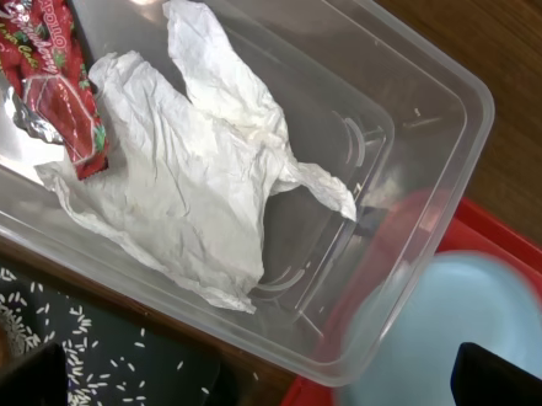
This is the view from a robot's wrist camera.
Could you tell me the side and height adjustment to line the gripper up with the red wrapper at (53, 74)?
13.3 cm to the left and 4.6 cm up
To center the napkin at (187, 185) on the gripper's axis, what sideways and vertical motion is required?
5.1 cm to the left and 2.5 cm down
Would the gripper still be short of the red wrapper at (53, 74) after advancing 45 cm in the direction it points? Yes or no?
no
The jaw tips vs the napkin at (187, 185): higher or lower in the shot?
lower
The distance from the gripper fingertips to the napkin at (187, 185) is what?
19.5 cm
